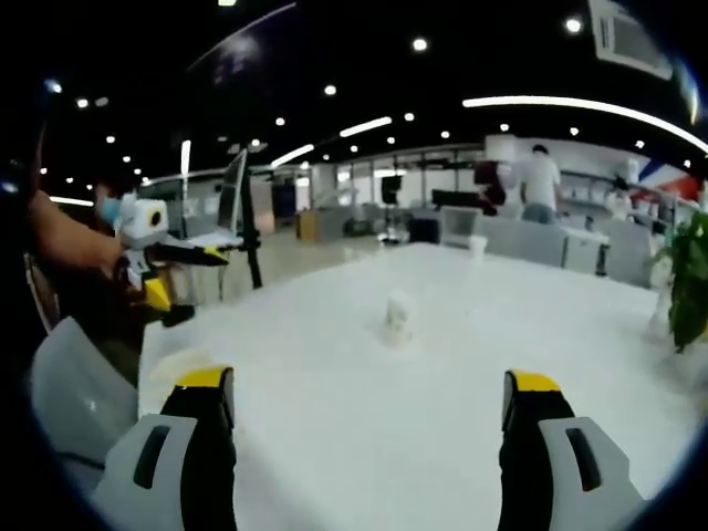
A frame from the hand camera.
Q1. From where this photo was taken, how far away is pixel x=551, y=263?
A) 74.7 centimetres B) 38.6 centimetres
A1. A

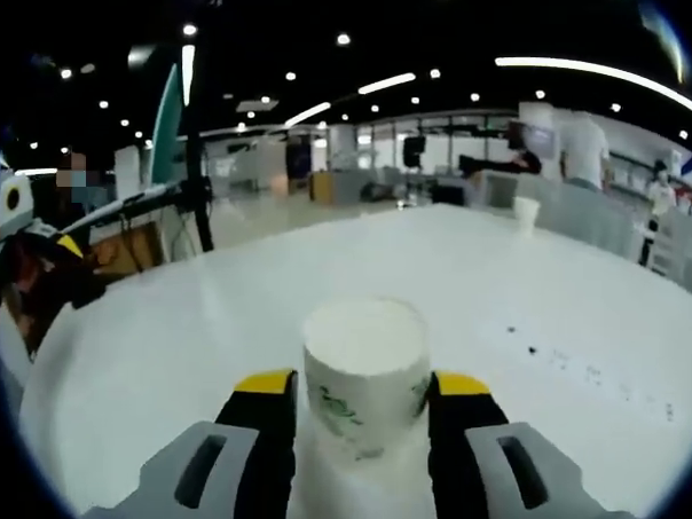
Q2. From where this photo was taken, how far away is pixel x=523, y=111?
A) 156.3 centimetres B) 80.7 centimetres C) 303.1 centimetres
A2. C

